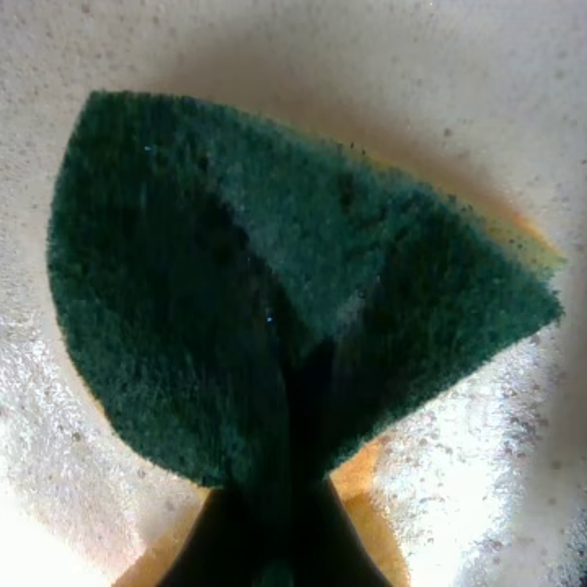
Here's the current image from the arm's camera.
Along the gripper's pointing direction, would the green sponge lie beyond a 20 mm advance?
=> No.
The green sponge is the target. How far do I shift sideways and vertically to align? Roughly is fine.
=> Right by 3 mm, then up by 36 mm.
